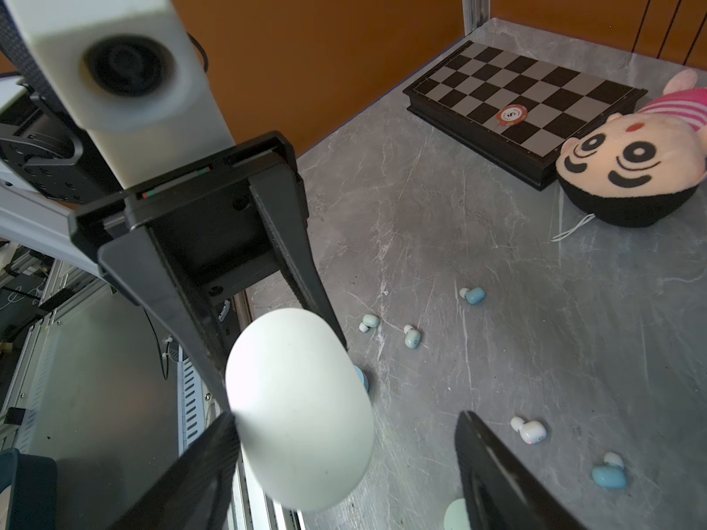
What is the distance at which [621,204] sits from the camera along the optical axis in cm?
30.0

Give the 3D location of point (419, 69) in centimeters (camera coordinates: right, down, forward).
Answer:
(15.9, -44.6, 71.1)

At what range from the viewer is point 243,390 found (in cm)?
9.2

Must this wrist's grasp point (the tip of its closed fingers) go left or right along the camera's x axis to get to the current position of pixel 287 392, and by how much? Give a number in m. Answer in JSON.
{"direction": "left", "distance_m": 0.017}

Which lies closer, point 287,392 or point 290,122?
point 287,392

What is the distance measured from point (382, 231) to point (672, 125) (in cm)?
32.3

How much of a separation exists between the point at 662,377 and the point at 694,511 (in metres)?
0.089

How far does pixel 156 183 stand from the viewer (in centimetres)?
12.7

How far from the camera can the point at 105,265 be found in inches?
4.29

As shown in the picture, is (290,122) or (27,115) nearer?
(27,115)

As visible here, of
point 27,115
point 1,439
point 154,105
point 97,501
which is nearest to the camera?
point 154,105

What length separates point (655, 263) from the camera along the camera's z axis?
1.027ft

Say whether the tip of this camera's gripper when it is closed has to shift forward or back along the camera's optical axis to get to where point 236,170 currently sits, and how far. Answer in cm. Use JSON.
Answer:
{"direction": "forward", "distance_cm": 3.5}

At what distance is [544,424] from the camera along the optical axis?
28.6cm

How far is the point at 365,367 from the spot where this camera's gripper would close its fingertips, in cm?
28.7

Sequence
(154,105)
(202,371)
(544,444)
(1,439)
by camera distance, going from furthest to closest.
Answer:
(1,439) > (544,444) > (202,371) > (154,105)

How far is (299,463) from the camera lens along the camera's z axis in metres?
0.083

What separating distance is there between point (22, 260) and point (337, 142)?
1.124 metres

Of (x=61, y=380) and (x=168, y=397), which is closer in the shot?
(x=168, y=397)

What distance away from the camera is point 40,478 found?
0.446 m

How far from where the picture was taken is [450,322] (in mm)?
361

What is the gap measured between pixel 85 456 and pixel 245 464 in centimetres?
31.2

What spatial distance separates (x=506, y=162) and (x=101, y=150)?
1.518 ft

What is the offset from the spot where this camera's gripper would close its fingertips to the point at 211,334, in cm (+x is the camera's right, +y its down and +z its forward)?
(-5.6, -2.1, 2.8)

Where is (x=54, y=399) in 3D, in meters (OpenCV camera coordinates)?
(-0.575, 0.242, 0.566)

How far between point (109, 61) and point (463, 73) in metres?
0.583

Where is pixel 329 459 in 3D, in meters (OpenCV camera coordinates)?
(-0.007, 0.050, 0.084)
